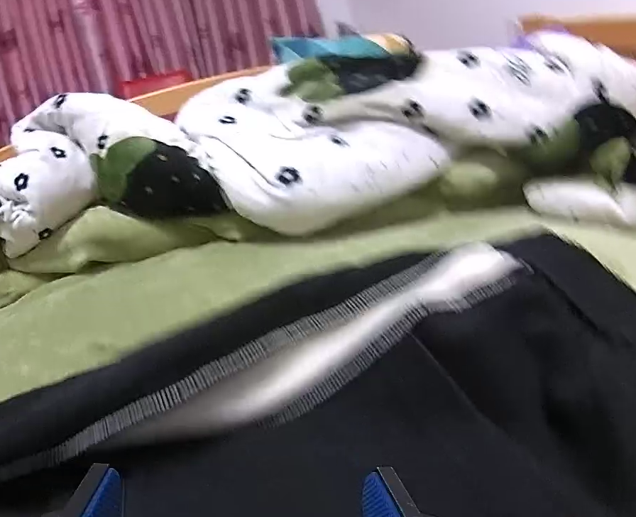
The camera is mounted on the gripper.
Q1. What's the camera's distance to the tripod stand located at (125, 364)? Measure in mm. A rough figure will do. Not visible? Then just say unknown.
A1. unknown

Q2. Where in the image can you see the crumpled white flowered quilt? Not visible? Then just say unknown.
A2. (340, 161)

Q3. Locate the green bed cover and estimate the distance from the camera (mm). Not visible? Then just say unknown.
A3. (22, 346), 363 mm

